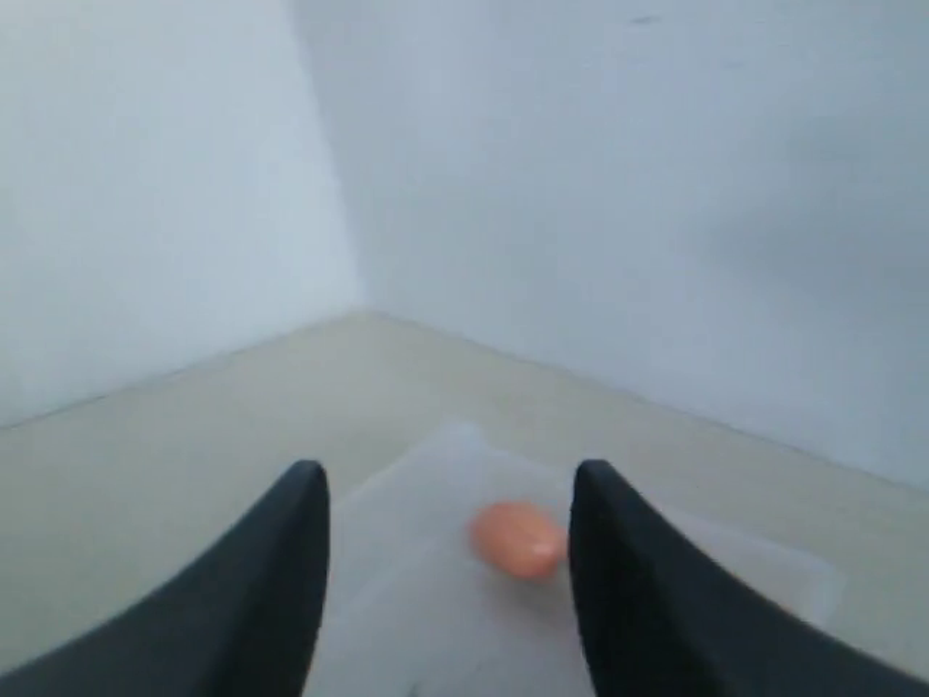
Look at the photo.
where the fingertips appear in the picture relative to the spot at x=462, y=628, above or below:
above
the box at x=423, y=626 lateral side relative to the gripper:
left
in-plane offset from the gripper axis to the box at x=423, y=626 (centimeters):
left: 1.9, down: 22.9
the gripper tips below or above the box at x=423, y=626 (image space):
above
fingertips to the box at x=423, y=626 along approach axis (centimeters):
21.6
